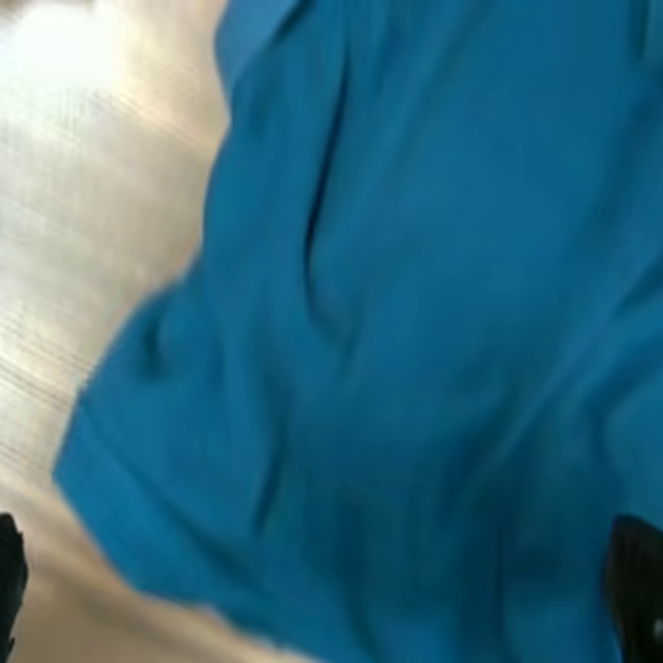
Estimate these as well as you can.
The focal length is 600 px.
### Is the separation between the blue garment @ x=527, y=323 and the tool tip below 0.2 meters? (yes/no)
no

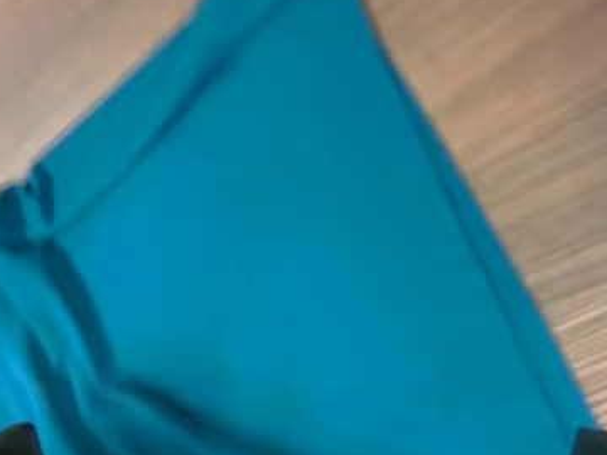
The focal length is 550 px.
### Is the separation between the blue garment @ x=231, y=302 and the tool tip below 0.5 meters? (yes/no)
yes

